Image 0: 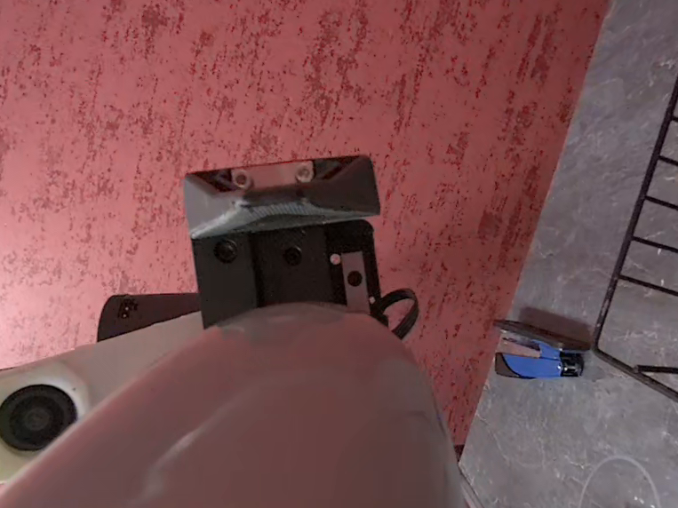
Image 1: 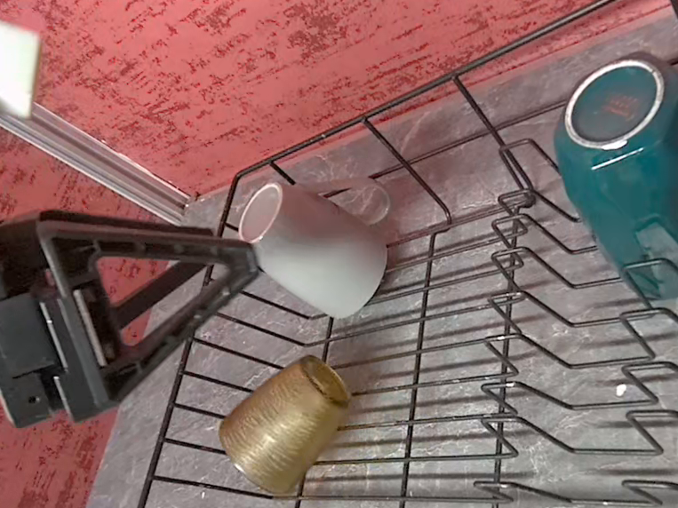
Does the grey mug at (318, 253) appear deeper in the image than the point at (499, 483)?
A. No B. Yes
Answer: B
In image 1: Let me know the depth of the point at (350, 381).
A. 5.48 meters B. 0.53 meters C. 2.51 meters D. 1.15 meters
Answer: B
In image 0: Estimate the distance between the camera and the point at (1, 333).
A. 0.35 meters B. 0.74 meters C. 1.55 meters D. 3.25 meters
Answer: B
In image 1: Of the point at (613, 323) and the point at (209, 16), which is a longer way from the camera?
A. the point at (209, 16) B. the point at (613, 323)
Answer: A
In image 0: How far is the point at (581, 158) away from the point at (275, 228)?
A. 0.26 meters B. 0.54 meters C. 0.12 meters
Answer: B
